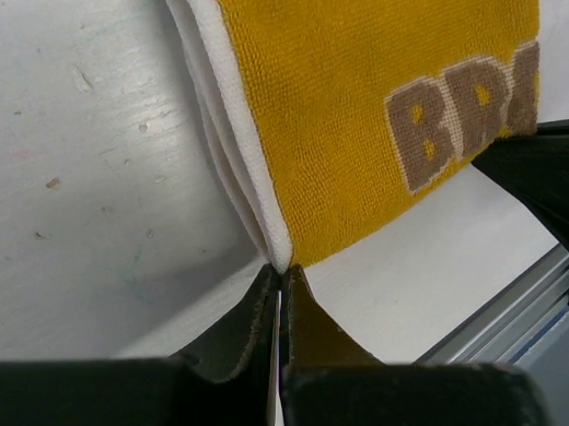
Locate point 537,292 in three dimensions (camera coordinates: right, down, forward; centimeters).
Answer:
(19.1, 6.0, 31.0)

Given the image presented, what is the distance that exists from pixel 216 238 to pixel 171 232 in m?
0.016

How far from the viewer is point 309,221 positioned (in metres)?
0.137

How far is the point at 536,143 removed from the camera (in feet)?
0.514

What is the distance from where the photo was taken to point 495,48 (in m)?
0.157

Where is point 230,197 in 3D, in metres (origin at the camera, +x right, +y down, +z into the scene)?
(-0.018, -0.005, 0.144)

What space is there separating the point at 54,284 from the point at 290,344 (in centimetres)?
8.4

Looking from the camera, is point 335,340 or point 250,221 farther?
point 250,221

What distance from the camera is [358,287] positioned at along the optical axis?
202 millimetres

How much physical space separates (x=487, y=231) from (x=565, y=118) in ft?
0.275

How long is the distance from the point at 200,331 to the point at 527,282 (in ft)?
0.808

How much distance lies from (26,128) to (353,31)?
0.096 meters

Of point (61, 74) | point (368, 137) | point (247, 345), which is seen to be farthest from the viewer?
point (368, 137)

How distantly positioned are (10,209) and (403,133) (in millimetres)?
122

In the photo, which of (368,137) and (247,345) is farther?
(368,137)

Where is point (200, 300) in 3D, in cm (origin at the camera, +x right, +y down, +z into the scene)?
(-3.0, 3.2, 15.8)

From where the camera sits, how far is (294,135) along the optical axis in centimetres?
12.9

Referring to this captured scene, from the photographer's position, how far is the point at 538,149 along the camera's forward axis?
15.4 centimetres

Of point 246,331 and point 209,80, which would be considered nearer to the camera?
point 246,331

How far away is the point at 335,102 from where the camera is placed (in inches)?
5.24

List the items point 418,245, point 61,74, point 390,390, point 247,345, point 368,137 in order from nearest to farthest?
1. point 390,390
2. point 247,345
3. point 61,74
4. point 368,137
5. point 418,245

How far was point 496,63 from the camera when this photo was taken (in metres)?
0.158

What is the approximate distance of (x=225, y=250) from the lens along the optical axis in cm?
15.5
